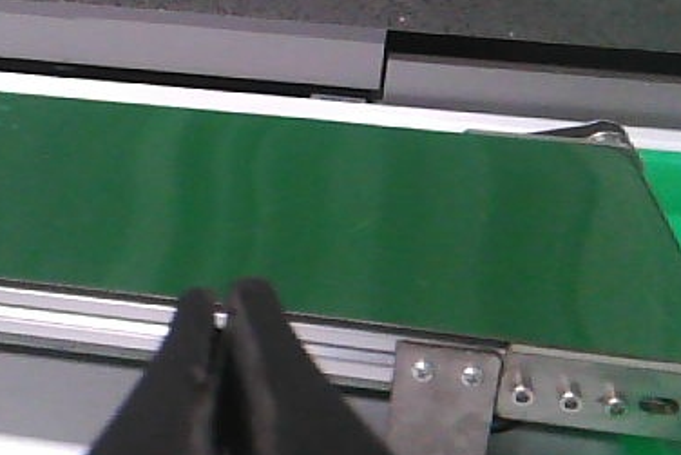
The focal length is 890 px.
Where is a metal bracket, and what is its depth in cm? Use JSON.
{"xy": [446, 383], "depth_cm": 29.5}
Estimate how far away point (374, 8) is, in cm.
57.7
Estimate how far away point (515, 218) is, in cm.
35.8
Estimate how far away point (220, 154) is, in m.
0.40
